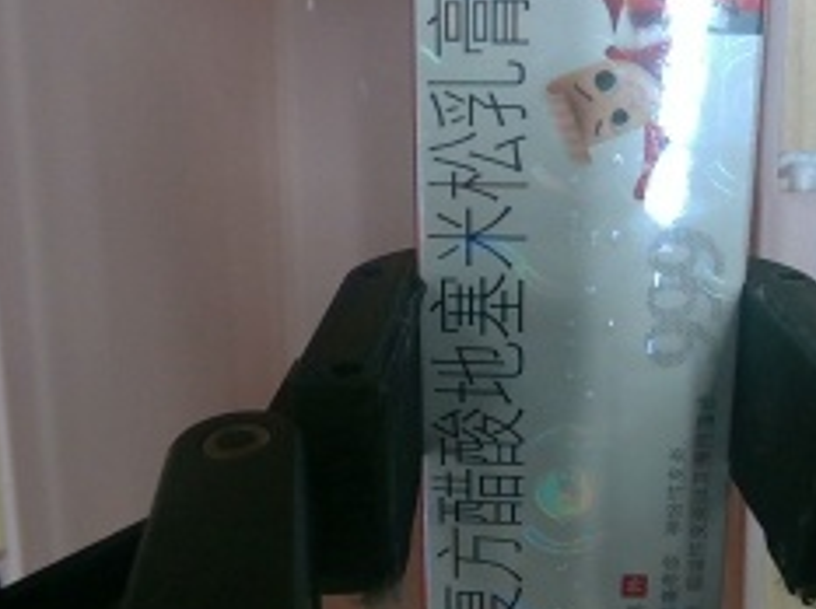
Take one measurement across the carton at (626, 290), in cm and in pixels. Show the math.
Real span: about 3.9 cm
Endpoints: (415, 290), (740, 290)
Span in pixels = 740 - 415 = 325 px
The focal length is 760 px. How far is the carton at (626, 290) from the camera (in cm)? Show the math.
Distance from the camera = focal length * real span / span in pixels = 760 * 3.9 / 325 = 9.1 cm
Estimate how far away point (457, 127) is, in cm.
8.8
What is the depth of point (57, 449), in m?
0.175
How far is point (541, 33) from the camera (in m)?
0.086
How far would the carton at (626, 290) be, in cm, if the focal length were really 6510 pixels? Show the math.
Distance from the camera = focal length * real span / span in pixels = 6510 * 3.9 / 325 = 78.1 cm
